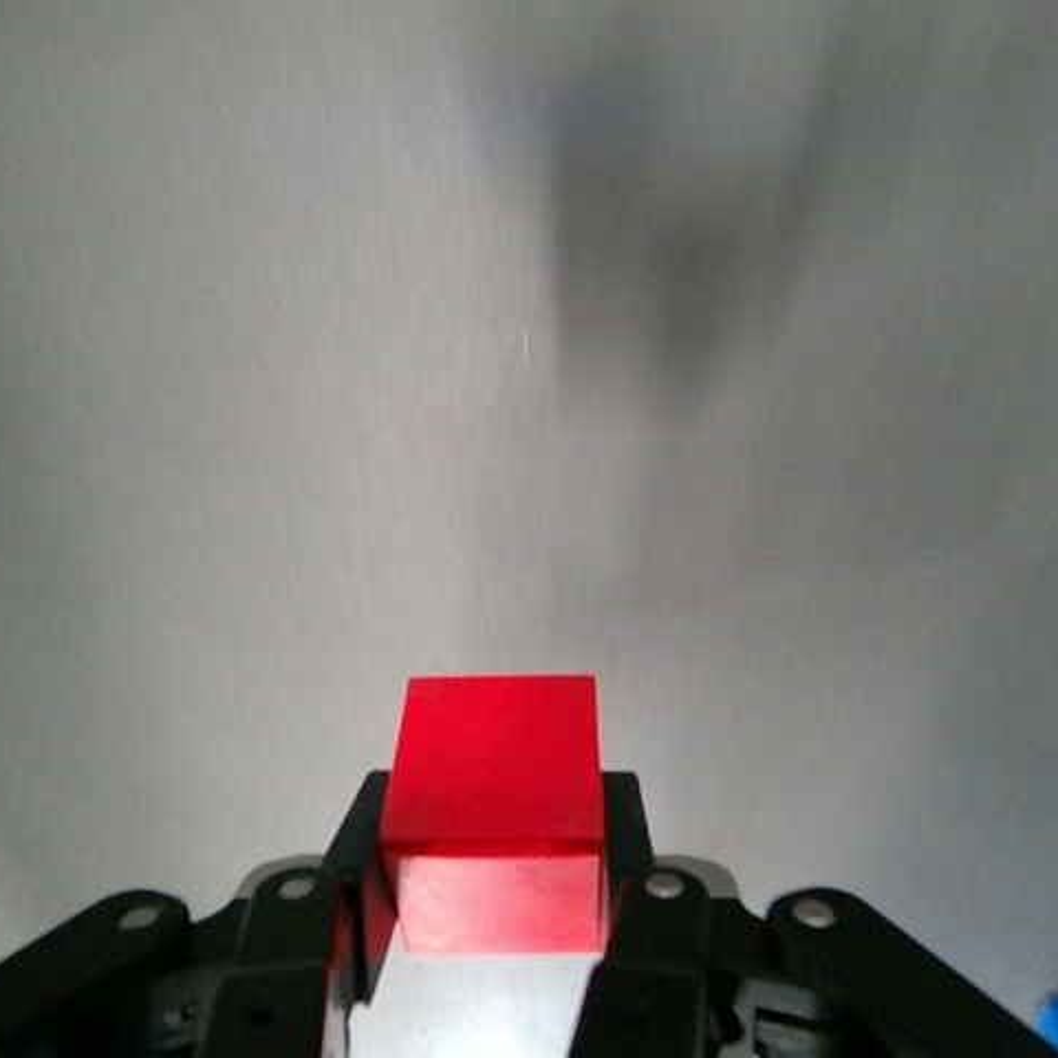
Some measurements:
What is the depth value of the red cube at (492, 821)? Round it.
13cm

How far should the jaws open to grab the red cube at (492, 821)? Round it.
3cm

